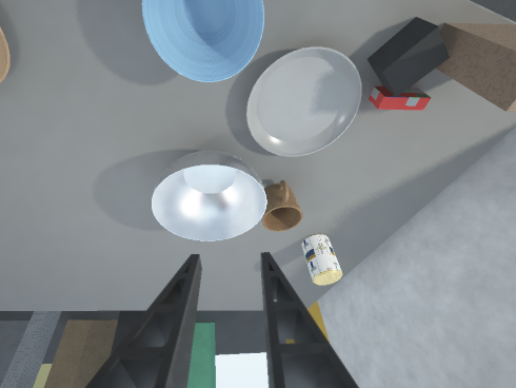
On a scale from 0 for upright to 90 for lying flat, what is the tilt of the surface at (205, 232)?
8 degrees.

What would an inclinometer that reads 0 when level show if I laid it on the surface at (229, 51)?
59 degrees.

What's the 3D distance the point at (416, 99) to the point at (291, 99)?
7.3 in.

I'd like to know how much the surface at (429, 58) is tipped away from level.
0 degrees.

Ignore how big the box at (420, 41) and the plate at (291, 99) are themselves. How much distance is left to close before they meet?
0.8 in.

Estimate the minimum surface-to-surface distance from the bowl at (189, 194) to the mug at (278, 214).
0.8 in.

